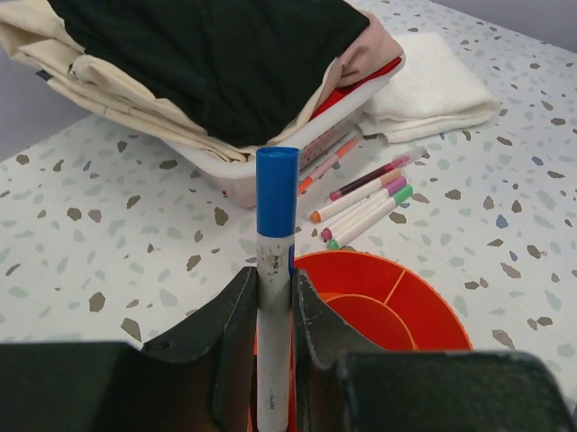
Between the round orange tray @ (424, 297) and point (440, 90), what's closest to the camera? Going with the round orange tray @ (424, 297).
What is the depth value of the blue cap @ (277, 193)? Depth: 4.7 inches.
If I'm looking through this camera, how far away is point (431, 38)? Looks like 20.5 inches.
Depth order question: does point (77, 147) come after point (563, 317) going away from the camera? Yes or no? yes
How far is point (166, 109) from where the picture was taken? Looks like 10.4 inches.
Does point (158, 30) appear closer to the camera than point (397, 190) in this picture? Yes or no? yes
